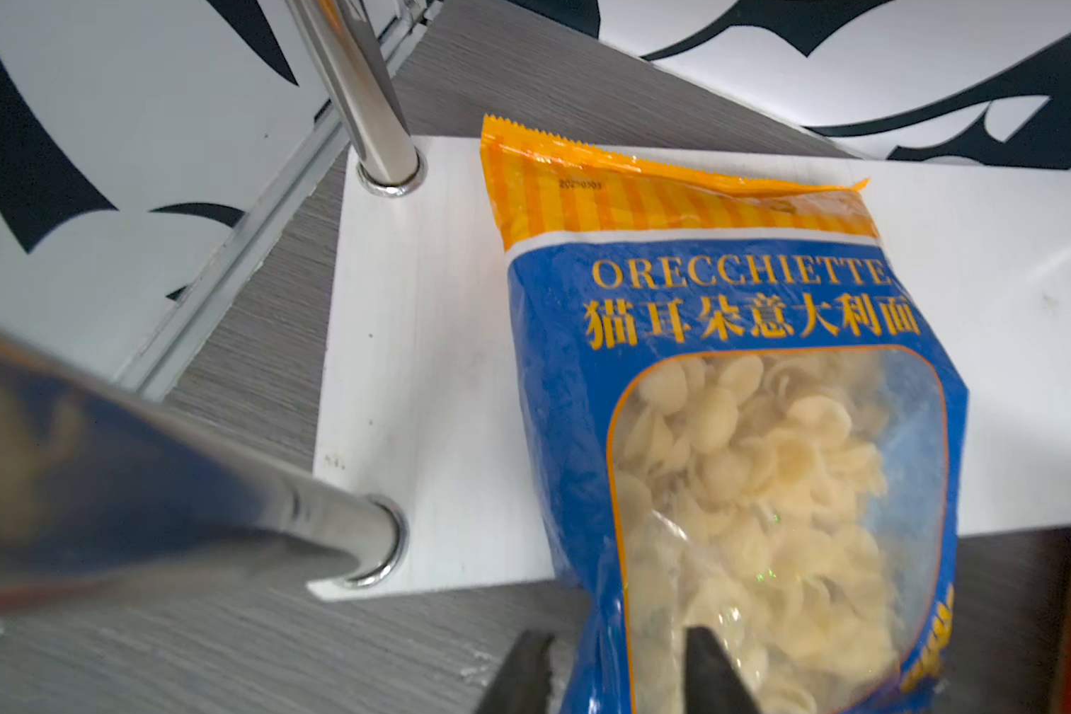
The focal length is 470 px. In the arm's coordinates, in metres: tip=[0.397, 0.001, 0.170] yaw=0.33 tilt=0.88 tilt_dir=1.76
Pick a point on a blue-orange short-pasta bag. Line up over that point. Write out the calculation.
Blue-orange short-pasta bag: at (743, 395)
Where the gripper would land: (579, 641)
Error right in the image ≈ 0.055 m
Error up in the image ≈ 0.072 m
Image right, in the arm's axes = (cos(yaw), sin(yaw)) = (cos(0.33), sin(0.33)) = (0.946, 0.324)
Image up, in the arm's axes = (-sin(yaw), cos(yaw)) = (-0.324, 0.946)
Move = error right × image right + error up × image up = 0.055 × (0.946, 0.324) + 0.072 × (-0.324, 0.946) = (0.029, 0.086) m
Goal = tip + move = (0.397, 0.001) + (0.029, 0.086) = (0.426, 0.087) m
Length of the move = √(0.029² + 0.086²) = 0.091 m
Lined up before moving (within 0.02 m)? 0.091 ≥ 0.02, so no
